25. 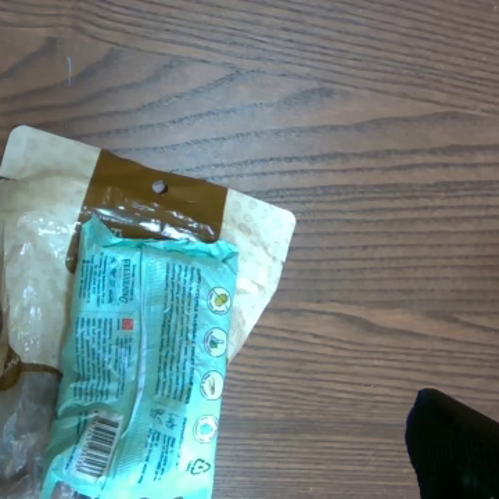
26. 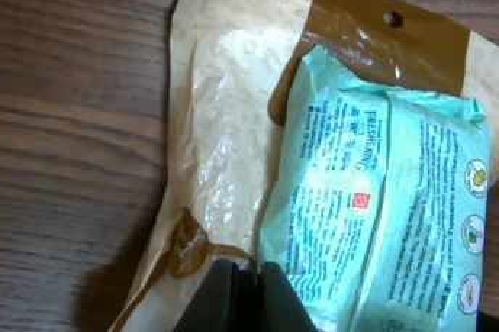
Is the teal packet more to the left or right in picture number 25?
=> left
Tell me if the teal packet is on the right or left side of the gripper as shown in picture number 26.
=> right
